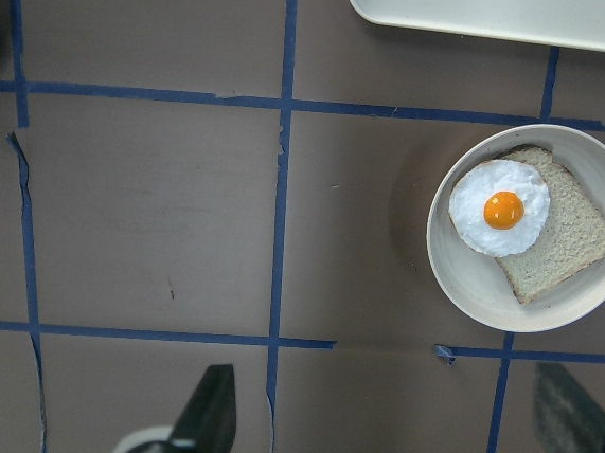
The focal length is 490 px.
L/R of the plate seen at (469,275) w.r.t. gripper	right
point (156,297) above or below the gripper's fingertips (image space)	above
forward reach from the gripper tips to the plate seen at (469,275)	31.9 centimetres
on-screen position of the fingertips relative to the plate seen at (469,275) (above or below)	below
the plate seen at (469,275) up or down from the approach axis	down
